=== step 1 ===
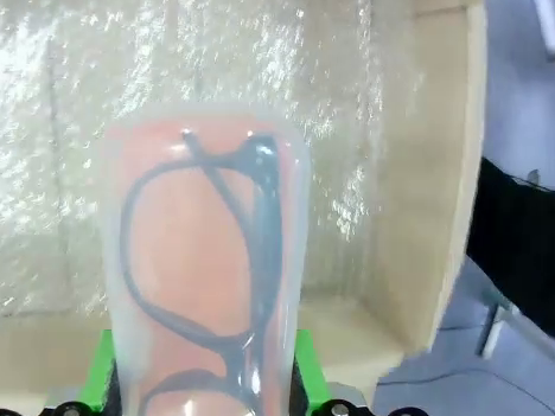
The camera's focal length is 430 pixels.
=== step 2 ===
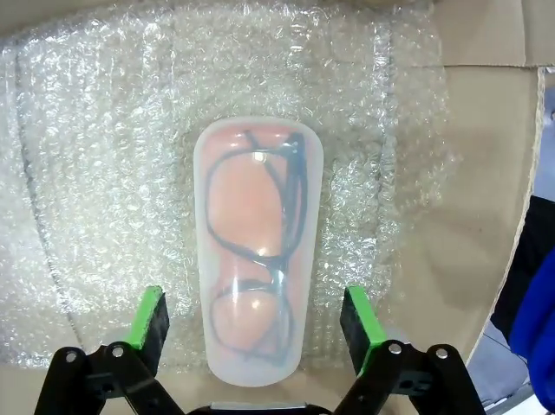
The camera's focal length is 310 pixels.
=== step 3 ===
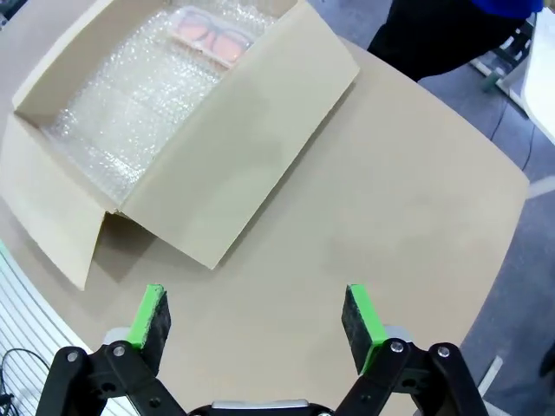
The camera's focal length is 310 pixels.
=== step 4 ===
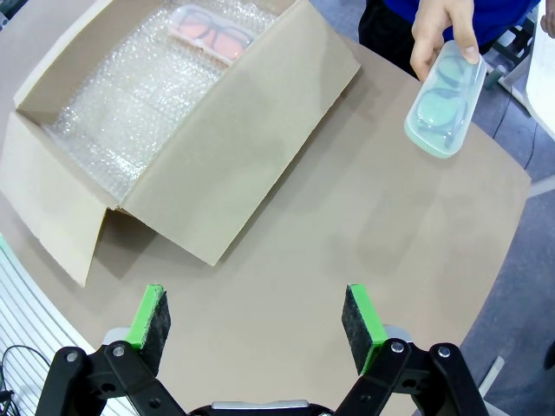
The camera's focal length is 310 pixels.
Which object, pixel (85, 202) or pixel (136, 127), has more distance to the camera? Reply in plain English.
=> Probably pixel (136, 127).
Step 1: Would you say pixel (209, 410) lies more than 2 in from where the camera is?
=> Yep.
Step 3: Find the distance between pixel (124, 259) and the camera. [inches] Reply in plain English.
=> 14.8 in from the camera.
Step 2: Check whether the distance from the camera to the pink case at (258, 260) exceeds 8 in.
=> Nope.
